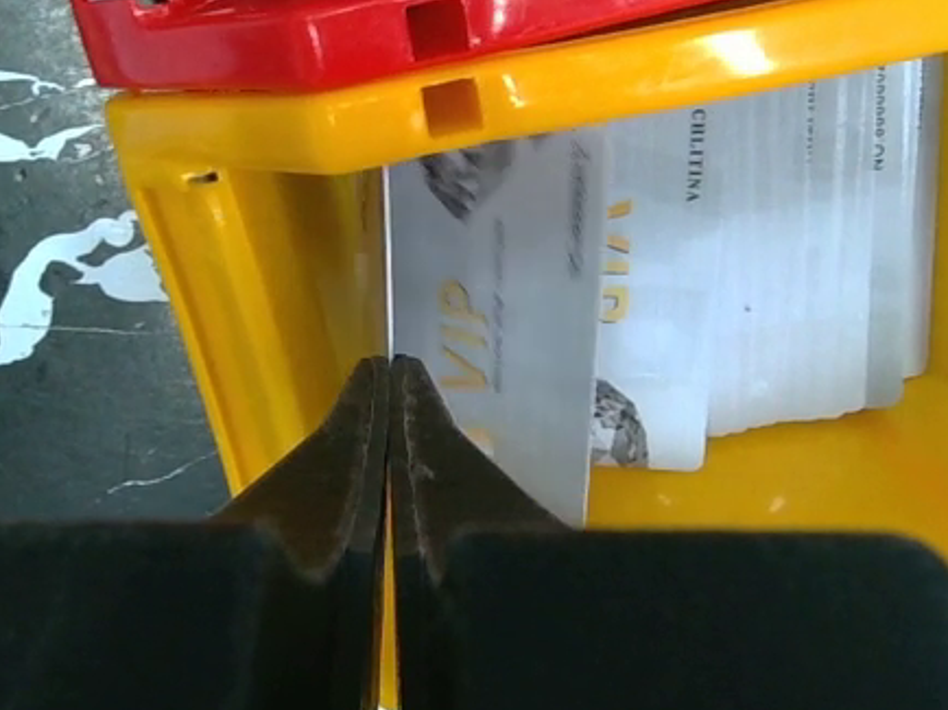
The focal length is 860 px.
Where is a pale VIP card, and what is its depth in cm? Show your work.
Position in the image: (496, 221)
Edge pixels: (394, 326), (593, 326)
Apparent span = 593 - 394 = 199 px
Real span ~ 3.7 cm
Depth = focal length * real span / apparent span = 860 * 3.7 / 199 = 16.0 cm
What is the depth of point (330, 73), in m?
0.105
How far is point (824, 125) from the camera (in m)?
0.171
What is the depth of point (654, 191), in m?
0.166
